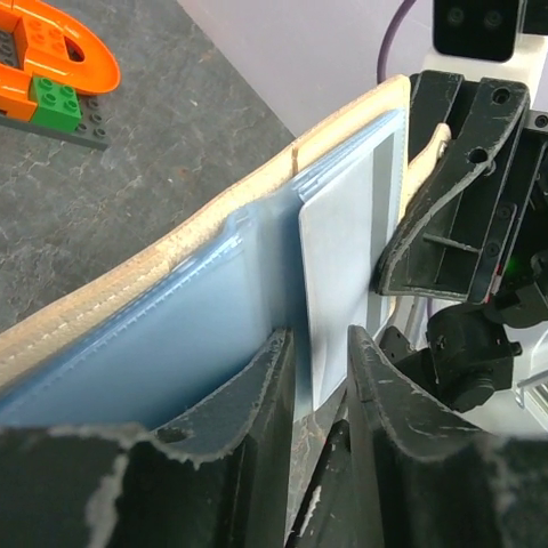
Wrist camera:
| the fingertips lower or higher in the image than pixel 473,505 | Higher |
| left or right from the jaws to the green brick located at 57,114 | Left |
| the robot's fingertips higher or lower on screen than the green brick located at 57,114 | Lower |
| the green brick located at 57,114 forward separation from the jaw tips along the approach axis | 25.0 cm |
